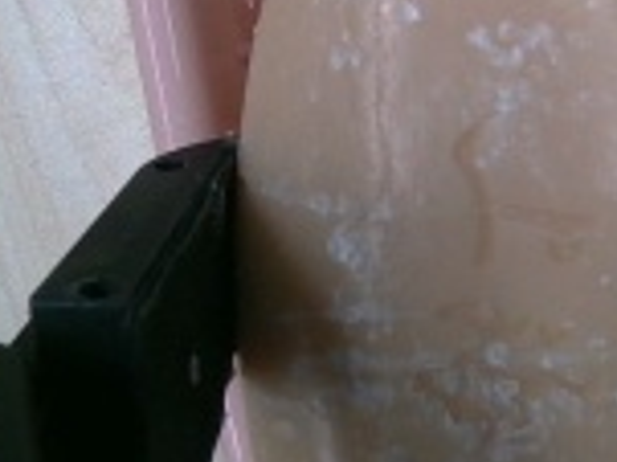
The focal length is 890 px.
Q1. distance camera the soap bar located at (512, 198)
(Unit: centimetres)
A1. 7.1cm.

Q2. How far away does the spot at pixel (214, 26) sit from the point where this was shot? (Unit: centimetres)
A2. 10.9cm.

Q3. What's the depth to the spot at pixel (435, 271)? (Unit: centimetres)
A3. 7.3cm.

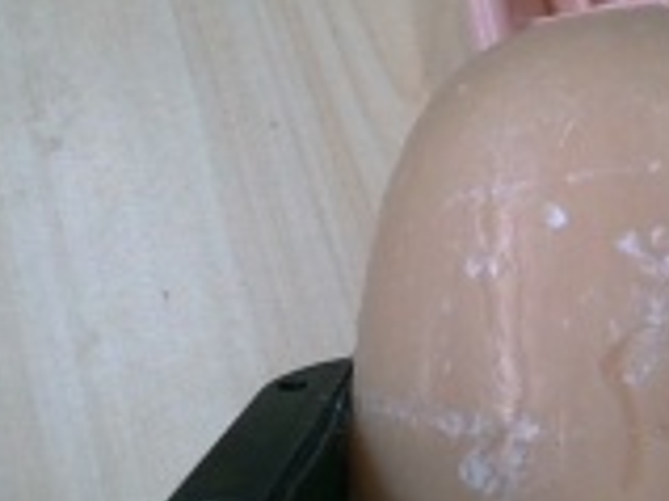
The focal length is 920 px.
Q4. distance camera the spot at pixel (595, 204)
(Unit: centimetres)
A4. 7.1cm.

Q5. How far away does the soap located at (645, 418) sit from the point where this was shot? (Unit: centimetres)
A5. 6.7cm.

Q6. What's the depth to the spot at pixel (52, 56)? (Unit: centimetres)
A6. 23.6cm.

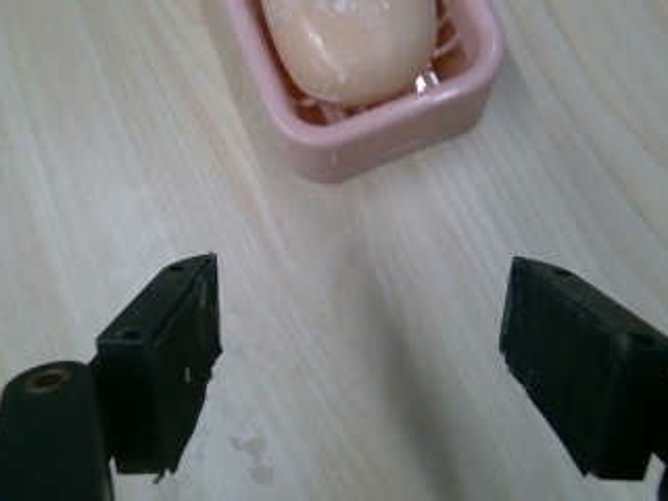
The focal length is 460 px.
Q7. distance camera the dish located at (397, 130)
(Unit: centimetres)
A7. 15.6cm.

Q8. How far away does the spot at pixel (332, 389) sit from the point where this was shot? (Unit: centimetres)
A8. 16.7cm.

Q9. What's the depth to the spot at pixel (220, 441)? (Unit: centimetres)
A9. 16.6cm.

